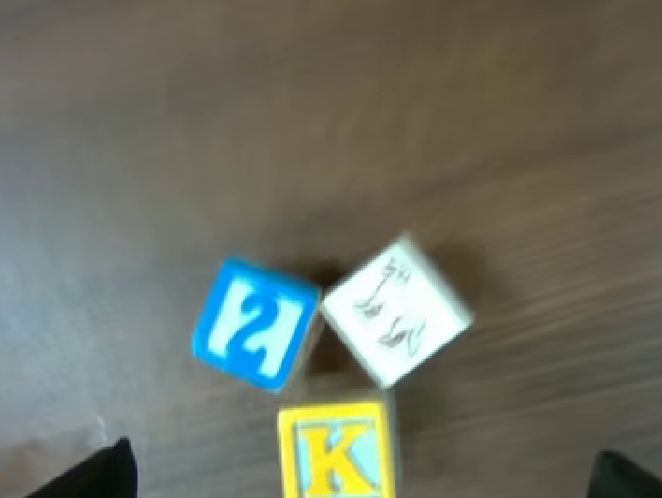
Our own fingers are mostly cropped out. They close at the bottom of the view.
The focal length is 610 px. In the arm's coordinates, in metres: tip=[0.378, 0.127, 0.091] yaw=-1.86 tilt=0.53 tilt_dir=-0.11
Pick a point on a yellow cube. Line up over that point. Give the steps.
Yellow cube: at (335, 435)
Going straight down, the gripper lands at: (386, 412)
Gap right in the picture: about -0.014 m
Gap up in the picture: about -0.007 m
Picture right, in the arm's axes = (cos(yaw), sin(yaw)) = (cos(-1.86), sin(-1.86)) = (-0.285, -0.958)
Picture up, in the arm's axes = (-sin(yaw), cos(yaw)) = (0.958, -0.285)
Move = gap right * picture right + gap up * picture up = -0.014 * (-0.285, -0.958) + (-0.007) * (0.958, -0.285) = (-0.003, 0.015) m
New position = tip + move = (0.378, 0.127) + (-0.003, 0.015) = (0.375, 0.142) m
Length of the move = sqrt((-0.003)^2 + 0.015^2) = 0.015 m
Lined up before moving (within 0.02 m)? 0.015 < 0.02, so yes
